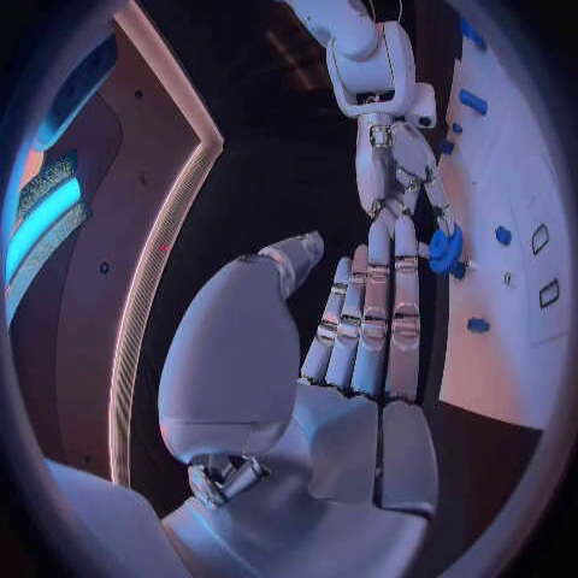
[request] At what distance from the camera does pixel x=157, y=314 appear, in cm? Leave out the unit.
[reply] 95.1
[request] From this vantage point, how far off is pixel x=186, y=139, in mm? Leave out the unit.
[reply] 1048
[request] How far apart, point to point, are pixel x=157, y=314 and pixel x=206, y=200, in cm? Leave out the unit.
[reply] 76.0
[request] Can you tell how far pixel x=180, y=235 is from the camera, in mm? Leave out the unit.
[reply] 1079
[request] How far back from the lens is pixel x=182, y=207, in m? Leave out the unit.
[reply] 1.121
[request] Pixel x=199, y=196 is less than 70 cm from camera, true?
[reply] No
